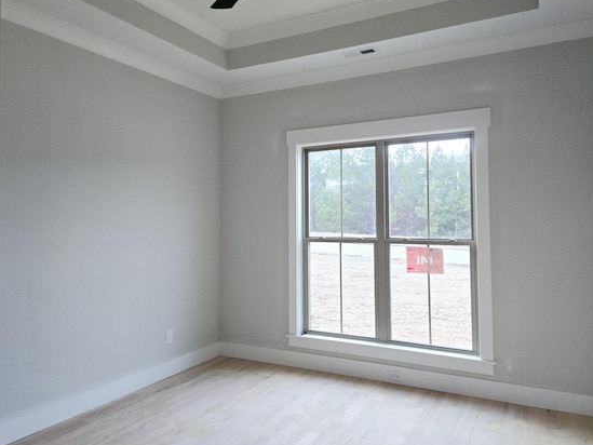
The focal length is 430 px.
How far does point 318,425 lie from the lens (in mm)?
2905

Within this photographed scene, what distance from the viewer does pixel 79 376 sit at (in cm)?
315

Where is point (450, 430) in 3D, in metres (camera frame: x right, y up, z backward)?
(1.00, -1.34, -2.78)

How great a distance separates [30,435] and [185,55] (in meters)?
2.96

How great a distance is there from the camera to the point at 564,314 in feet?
9.76

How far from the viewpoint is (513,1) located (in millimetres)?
2783

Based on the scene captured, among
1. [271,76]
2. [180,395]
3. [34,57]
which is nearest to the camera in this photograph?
[34,57]

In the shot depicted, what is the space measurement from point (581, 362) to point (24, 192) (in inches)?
153

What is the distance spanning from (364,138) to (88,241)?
2.37 m

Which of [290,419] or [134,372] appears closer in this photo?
[290,419]

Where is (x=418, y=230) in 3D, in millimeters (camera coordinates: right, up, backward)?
(1046, -68, -3638)

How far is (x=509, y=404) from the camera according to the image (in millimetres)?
3133

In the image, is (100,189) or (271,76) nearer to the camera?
(100,189)

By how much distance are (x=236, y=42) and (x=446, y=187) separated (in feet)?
7.38

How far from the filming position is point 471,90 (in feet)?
10.8

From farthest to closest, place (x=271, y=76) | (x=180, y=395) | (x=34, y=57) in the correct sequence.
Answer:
(x=271, y=76)
(x=180, y=395)
(x=34, y=57)

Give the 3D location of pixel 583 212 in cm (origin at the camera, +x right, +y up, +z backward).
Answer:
(200, 7, -291)

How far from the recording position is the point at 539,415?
116 inches

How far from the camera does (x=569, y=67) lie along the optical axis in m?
2.95

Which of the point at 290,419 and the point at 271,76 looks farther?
the point at 271,76

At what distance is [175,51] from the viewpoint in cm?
350

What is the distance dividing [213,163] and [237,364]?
78.8 inches

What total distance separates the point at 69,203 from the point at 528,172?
3317mm
